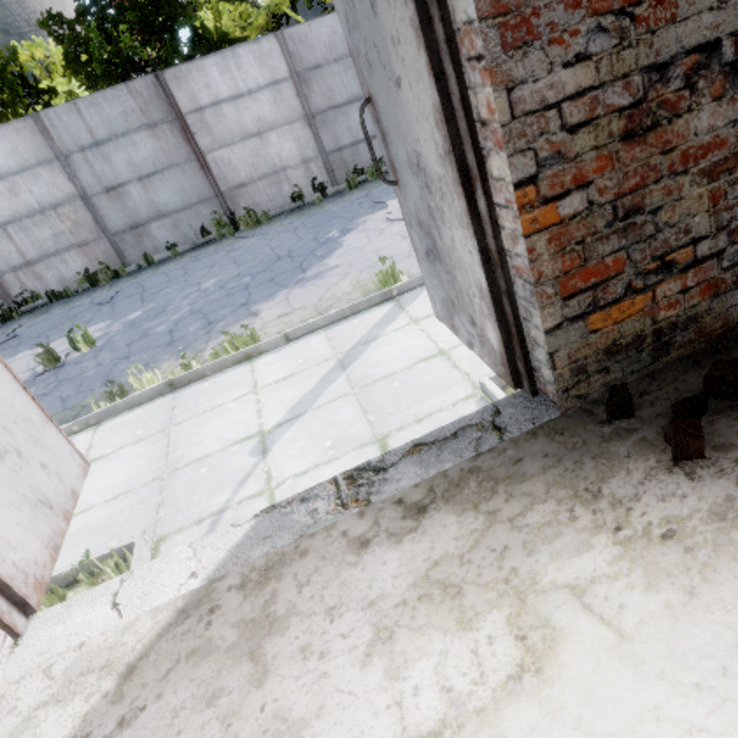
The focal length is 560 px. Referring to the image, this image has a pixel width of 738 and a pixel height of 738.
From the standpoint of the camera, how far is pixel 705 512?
5.33 ft

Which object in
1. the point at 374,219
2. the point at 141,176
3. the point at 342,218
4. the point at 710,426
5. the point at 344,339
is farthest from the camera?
the point at 141,176

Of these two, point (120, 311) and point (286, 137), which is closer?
point (120, 311)

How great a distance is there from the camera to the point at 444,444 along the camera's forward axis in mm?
2440

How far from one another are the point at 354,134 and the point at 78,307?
8.08 metres

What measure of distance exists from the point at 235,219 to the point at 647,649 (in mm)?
15183

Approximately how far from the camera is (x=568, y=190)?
6.39 feet

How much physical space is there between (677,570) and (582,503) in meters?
0.40

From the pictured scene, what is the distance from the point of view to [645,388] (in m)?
2.26

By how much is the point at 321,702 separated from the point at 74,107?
15819mm

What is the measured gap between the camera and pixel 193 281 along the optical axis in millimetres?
12328

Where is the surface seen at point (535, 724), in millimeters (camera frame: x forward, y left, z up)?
(1300, -420, -898)

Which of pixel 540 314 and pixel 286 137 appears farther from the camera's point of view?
pixel 286 137

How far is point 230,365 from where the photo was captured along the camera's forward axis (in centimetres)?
751

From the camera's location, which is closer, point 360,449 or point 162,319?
point 360,449

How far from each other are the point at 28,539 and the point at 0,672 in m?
0.59

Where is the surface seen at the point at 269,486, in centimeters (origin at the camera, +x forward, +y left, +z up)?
(486, 82, -102)

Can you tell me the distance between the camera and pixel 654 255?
2.12 metres

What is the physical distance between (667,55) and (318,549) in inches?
84.0

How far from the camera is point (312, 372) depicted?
256 inches

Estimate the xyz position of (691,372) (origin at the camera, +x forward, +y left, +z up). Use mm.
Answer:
(2233, -1379, -15)

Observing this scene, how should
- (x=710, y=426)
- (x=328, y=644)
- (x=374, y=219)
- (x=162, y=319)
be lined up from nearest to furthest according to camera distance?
(x=328, y=644), (x=710, y=426), (x=162, y=319), (x=374, y=219)

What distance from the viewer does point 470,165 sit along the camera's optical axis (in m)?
2.12
